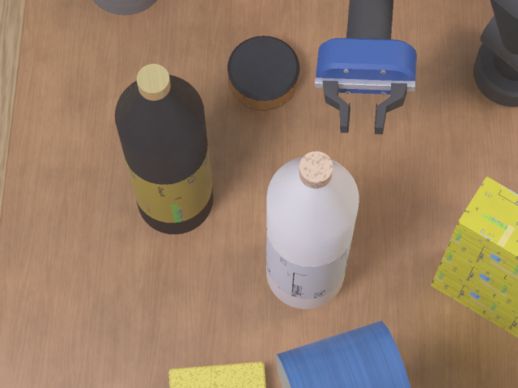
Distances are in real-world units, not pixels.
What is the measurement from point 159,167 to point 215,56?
0.306 m

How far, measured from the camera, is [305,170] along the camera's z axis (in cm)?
112.0

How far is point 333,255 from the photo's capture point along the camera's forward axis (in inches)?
48.60

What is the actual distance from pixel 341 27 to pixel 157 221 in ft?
1.120

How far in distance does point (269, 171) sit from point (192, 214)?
0.398ft

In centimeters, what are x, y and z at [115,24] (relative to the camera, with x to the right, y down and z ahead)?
(-17.5, -20.6, 152.6)

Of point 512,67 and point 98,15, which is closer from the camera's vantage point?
point 512,67

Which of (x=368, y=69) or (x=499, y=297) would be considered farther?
(x=499, y=297)

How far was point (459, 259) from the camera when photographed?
1.287 m

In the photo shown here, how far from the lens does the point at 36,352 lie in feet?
4.526

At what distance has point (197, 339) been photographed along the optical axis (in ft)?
4.541

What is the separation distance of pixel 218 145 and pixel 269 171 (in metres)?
0.069

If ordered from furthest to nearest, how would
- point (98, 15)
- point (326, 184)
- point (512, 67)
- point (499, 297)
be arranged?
point (98, 15) → point (512, 67) → point (499, 297) → point (326, 184)

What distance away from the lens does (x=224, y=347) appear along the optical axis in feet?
4.530

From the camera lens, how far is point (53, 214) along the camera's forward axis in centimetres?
143.8

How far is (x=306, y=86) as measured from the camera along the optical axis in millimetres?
1495

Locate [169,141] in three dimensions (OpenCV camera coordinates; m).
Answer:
(-0.086, -0.050, 1.202)
